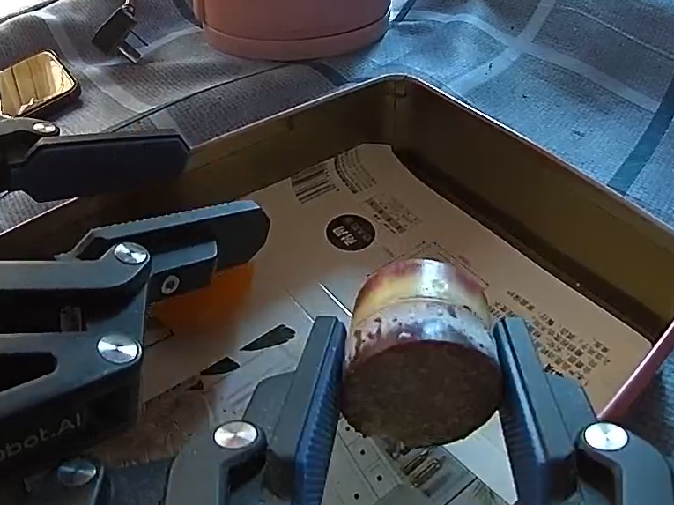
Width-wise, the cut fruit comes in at 28 mm.
